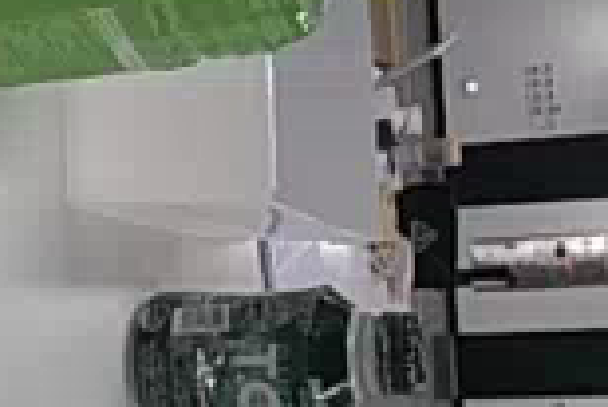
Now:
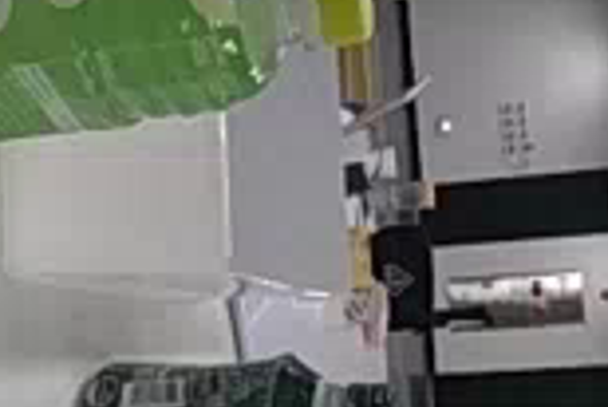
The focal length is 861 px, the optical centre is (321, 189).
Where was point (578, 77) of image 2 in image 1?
[607, 37]
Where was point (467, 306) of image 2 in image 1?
[490, 266]
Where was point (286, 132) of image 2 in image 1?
[320, 82]
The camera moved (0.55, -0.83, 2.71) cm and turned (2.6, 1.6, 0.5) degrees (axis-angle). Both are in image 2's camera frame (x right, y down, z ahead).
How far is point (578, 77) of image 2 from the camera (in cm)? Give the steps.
Same point in image 1: (607, 37)
Lens distortion: small
Corrected for the turn = (607, 37) rotated by (-2.6, -1.6, -0.5) degrees = (578, 76)
Shift in y = 76 - 77 = -1 px, too small to triangulate
Depth: about 870.2 cm
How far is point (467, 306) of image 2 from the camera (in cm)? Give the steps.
Same point in image 1: (490, 266)
Lens distortion: small
Corrected for the turn = (490, 266) rotated by (-2.6, -1.6, -0.5) degrees = (467, 304)
Shift in y = 304 - 306 = -2 px, too small to triangulate
Depth: about 883.6 cm
